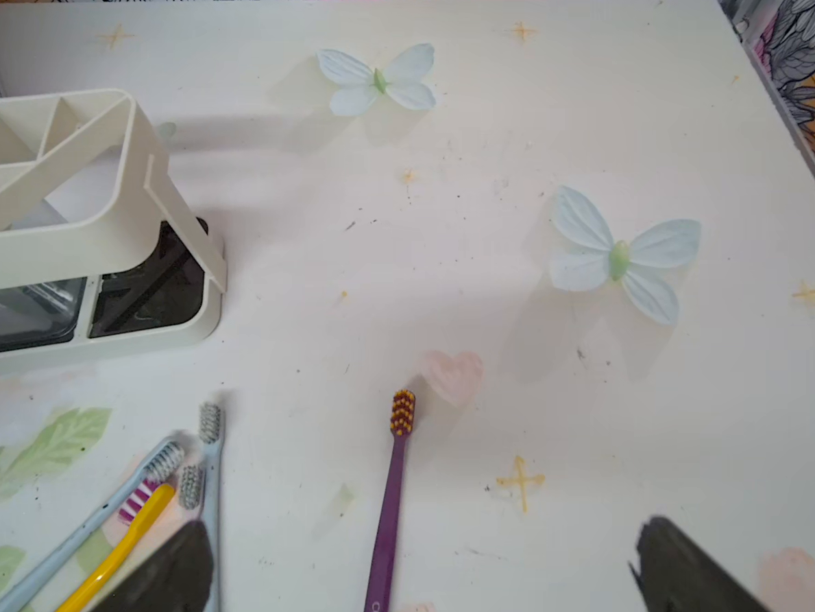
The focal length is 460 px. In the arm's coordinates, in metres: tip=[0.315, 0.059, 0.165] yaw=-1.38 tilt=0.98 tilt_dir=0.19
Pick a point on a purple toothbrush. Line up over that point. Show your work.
Purple toothbrush: at (390, 523)
Where the gripper would land: (427, 549)
Offset right in the picture ≈ -0.019 m
Offset up in the picture ≈ 0.011 m
Picture right, in the arm's axes = (cos(yaw), sin(yaw)) = (cos(-1.38), sin(-1.38)) = (0.190, -0.982)
Picture up, in the arm's axes = (-sin(yaw), cos(yaw)) = (0.982, 0.190)
Move = offset right × picture right + offset up × picture up = -0.019 × (0.190, -0.982) + 0.011 × (0.982, 0.190) = (0.007, 0.021) m
Goal = tip + move = (0.315, 0.059) + (0.007, 0.021) = (0.322, 0.080) m
Distance to move = √(0.007² + 0.021²) = 0.022 m
Lined up already (within 0.02 m)? 0.022 ≥ 0.02, so no
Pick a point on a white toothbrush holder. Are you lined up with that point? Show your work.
White toothbrush holder: at (62, 244)
Where the gripper would land: (427, 549)
Offset right in the picture ≈ -0.155 m
Offset up in the picture ≈ 0.102 m
Picture right, in the arm's axes = (cos(yaw), sin(yaw)) = (cos(-1.38), sin(-1.38)) = (0.190, -0.982)
Picture up, in the arm's axes = (-sin(yaw), cos(yaw)) = (0.982, 0.190)
Move = offset right × picture right + offset up × picture up = -0.155 × (0.190, -0.982) + 0.102 × (0.982, 0.190) = (0.071, 0.172) m
Goal = tip + move = (0.315, 0.059) + (0.071, 0.172) = (0.386, 0.231) m
Distance to move = √(0.071² + 0.172²) = 0.186 m
Lined up (within 0.02 m)? 0.186 ≥ 0.02, so no
